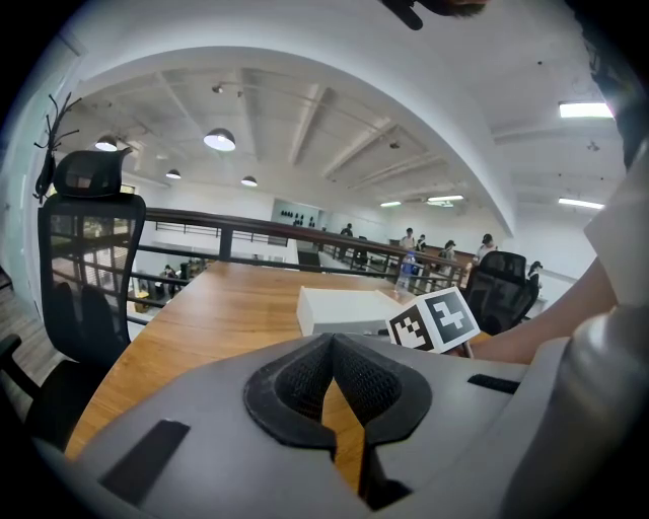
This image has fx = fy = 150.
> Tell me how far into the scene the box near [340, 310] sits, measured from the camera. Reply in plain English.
Seen from the camera, the box near [340, 310] lies at a depth of 0.31 meters.
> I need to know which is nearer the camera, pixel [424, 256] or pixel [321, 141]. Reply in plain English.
Between pixel [424, 256] and pixel [321, 141], the one closer to the camera is pixel [424, 256].
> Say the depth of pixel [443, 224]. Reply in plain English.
From the look of it, pixel [443, 224] is 4.43 meters from the camera.
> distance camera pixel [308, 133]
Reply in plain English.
The z-distance from the camera to pixel [308, 133] is 3.47 meters.
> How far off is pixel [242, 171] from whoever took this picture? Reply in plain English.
From the look of it, pixel [242, 171] is 4.68 meters from the camera.
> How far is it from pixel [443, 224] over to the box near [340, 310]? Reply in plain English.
The Euclidean distance from pixel [443, 224] to the box near [340, 310] measures 5.79 meters.
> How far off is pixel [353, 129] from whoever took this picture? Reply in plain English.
Pixel [353, 129] lies at roughly 3.02 meters from the camera.
